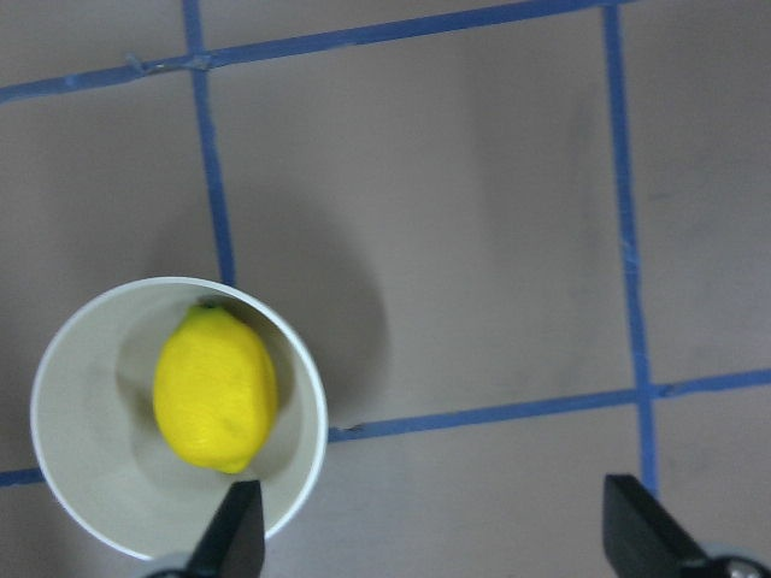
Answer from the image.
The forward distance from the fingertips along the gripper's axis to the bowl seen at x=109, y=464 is 15.0 centimeters.
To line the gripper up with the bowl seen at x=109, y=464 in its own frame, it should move 17.0 centimeters to the left and 5.9 centimeters down.
